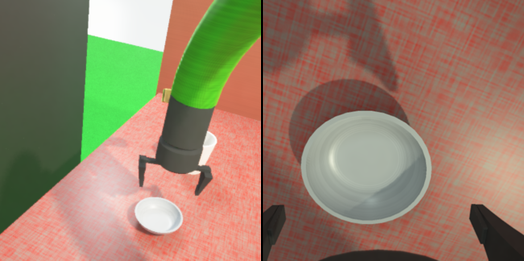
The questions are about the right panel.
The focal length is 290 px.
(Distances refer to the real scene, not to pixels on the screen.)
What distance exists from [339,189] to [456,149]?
85 millimetres

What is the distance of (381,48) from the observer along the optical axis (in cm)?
17.3

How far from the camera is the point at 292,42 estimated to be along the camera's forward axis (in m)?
0.17

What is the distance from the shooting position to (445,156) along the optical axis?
0.20 m

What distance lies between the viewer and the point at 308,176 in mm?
183

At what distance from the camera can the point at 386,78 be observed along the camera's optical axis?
7.08 inches

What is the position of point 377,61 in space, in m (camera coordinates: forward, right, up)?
(0.176, -0.010, 0.041)

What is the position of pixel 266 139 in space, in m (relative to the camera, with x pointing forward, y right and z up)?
(0.193, -0.085, -0.006)

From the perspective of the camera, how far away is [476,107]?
18.9 centimetres

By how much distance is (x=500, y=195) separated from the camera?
216 millimetres

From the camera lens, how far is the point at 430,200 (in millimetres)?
216

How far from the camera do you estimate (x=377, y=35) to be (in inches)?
6.68

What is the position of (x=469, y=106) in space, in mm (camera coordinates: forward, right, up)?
(189, 48, 15)
